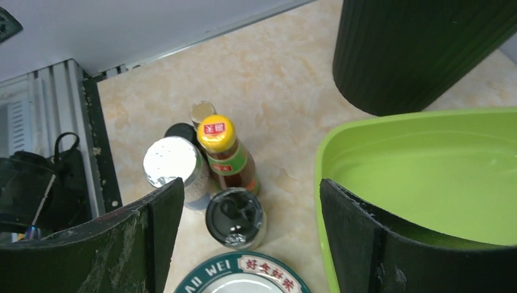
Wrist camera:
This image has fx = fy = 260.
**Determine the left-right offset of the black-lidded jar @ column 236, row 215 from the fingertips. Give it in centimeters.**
left 1.9 centimeters

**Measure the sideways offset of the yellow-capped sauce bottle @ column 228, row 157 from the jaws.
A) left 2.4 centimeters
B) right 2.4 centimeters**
A)

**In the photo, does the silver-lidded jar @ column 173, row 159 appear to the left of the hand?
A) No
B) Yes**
B)

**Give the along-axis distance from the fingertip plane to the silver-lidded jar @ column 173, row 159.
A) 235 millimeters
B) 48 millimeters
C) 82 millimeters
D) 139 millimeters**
C)

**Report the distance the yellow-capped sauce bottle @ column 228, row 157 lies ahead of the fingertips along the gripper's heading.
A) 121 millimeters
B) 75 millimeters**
B)

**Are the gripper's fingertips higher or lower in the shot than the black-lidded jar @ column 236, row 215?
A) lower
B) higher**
B)

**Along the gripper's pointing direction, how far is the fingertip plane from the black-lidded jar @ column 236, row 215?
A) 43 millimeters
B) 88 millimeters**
A)

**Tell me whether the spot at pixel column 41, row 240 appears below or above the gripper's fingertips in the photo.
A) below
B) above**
A)

